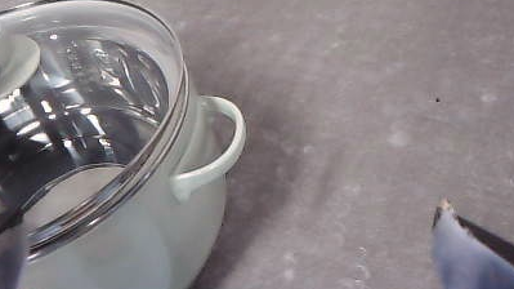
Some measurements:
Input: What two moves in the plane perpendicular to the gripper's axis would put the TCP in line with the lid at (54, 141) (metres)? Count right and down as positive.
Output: -0.146, 0.126
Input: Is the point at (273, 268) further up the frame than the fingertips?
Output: no
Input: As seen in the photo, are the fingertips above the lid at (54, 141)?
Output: no
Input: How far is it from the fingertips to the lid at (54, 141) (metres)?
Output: 0.378
